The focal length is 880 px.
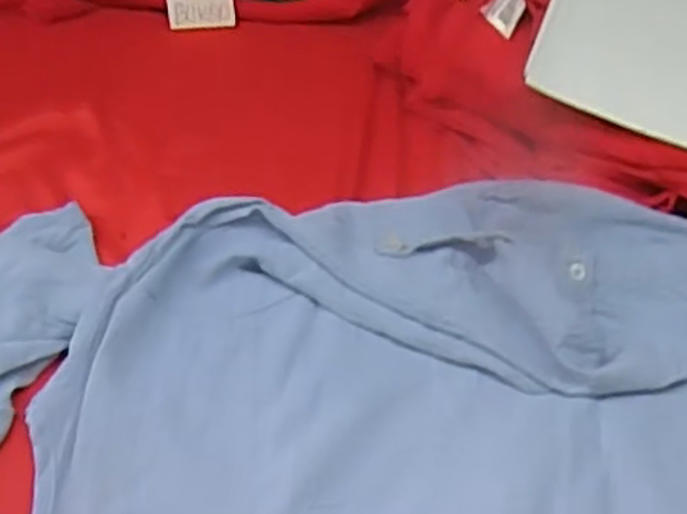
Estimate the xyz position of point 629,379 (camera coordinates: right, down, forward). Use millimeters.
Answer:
(168, 72, 509)

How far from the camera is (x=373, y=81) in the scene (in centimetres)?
68.9

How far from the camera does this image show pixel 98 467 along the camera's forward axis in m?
0.482

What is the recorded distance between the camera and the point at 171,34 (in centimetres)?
73.0

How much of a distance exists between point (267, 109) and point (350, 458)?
30.4cm

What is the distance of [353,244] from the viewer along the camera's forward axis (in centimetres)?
55.8

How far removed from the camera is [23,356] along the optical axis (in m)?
0.515

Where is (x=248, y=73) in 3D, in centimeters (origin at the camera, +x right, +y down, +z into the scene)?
(-7.5, -14.3, 70.3)

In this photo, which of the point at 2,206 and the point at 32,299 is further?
the point at 2,206

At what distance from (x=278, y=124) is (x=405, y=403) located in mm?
260

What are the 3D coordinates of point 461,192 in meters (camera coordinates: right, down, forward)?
(0.080, -0.043, 0.596)

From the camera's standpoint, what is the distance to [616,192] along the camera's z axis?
0.592m

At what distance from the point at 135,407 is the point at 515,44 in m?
0.350

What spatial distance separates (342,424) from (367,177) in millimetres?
202

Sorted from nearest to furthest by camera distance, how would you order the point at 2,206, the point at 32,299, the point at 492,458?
the point at 492,458, the point at 32,299, the point at 2,206

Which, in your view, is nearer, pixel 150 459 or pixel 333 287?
pixel 150 459

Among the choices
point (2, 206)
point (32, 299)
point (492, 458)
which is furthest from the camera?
point (2, 206)

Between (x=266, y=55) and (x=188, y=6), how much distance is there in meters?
0.077

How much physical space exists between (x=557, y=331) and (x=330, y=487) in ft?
0.512

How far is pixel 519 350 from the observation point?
1.700 feet

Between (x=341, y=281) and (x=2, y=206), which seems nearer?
(x=341, y=281)

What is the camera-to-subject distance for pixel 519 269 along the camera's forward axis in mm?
528

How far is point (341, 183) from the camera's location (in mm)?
627
